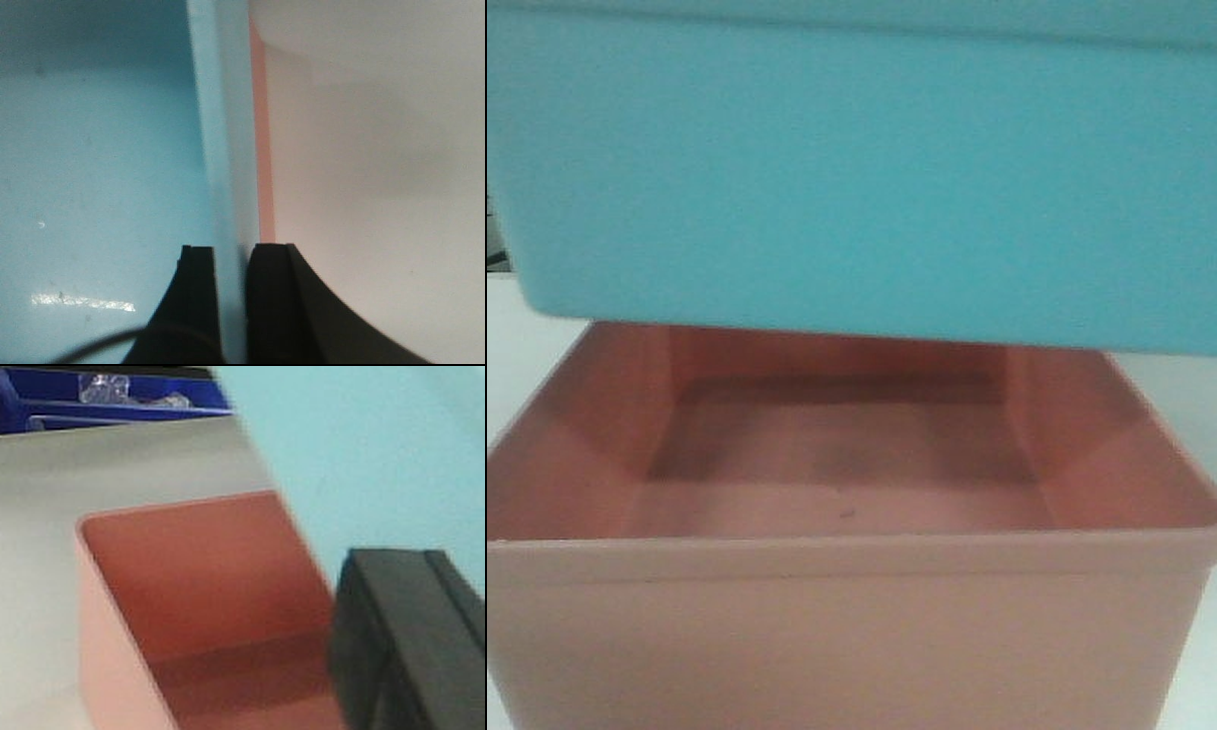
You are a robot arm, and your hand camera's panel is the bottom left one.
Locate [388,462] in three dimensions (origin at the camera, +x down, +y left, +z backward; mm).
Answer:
(-24, -39, -255)

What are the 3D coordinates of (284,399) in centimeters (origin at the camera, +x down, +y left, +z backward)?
(-4.9, -1.4, -30.3)

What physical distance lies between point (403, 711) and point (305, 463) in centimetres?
20.3

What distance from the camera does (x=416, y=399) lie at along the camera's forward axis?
9.42 inches

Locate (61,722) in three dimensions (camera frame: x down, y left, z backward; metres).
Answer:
(0.087, 0.092, -0.471)

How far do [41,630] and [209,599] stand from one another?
10.9 centimetres

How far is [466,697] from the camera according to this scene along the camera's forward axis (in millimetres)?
89

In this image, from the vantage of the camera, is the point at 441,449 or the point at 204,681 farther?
the point at 204,681

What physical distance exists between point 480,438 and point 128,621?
273mm

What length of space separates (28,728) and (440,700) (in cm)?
40.2

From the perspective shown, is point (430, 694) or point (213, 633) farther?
point (213, 633)

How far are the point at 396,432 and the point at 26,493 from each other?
1.383 ft

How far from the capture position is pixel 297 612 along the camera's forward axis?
1.681 ft

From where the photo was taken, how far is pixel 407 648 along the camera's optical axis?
0.095m

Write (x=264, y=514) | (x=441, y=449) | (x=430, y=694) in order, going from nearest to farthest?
(x=430, y=694), (x=441, y=449), (x=264, y=514)

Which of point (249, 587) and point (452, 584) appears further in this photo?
point (249, 587)

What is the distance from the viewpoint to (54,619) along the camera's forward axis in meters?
0.526

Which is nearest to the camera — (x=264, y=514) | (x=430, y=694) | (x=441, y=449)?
(x=430, y=694)

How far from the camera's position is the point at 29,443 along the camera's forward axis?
26.69 inches

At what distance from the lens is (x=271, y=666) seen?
20.07 inches

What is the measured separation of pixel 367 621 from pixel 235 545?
35.5cm

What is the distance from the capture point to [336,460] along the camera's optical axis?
27.7 centimetres

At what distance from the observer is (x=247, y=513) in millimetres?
448
